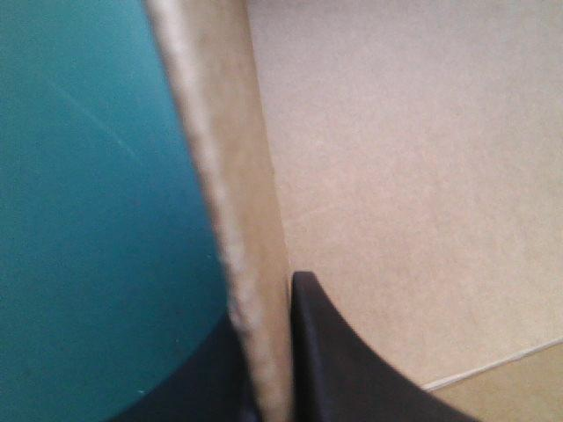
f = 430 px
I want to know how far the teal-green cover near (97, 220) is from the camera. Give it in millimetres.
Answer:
It's 221mm away.
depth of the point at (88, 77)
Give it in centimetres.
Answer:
I'd say 22.0cm.
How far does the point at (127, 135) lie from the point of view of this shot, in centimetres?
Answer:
Depth: 22.0cm.
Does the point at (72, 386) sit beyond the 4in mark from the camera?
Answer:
Yes.
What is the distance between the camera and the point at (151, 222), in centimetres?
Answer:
22.0cm, roughly.
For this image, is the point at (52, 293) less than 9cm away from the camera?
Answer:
No.
